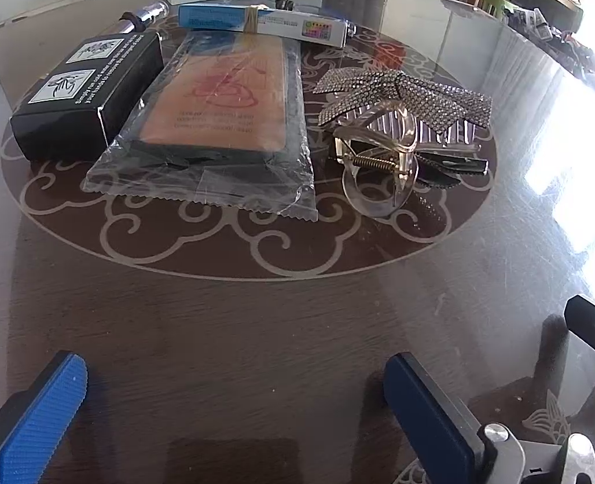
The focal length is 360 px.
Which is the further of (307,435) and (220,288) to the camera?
(220,288)

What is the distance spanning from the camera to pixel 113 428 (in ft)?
0.294

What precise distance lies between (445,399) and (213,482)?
0.070m

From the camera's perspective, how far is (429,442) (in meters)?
0.078

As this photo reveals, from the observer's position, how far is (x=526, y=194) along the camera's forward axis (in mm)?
193

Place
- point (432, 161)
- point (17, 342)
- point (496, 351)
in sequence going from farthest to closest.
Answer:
1. point (432, 161)
2. point (496, 351)
3. point (17, 342)

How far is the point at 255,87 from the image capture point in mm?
189

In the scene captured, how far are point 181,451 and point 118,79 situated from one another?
0.167 meters

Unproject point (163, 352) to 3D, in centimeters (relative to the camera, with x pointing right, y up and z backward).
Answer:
(-4.4, -3.7, -10.8)

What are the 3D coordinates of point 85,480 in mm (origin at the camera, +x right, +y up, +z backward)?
(-62, -74, -77)

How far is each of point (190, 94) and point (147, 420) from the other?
6.32 inches

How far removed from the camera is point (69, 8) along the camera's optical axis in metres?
0.334

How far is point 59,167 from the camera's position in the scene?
0.152 meters

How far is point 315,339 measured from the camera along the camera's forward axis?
0.120 m

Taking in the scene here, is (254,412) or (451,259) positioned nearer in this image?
(254,412)

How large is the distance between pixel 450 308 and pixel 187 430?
0.356 ft

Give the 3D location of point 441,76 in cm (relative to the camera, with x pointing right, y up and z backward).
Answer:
(13.3, 14.4, -27.5)

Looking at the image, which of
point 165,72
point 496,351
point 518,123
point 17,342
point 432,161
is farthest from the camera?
point 518,123

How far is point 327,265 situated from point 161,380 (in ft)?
0.245

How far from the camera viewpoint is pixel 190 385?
0.339 feet

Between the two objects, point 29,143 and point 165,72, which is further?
point 165,72

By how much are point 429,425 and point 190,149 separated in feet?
0.452

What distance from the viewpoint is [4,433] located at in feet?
0.167
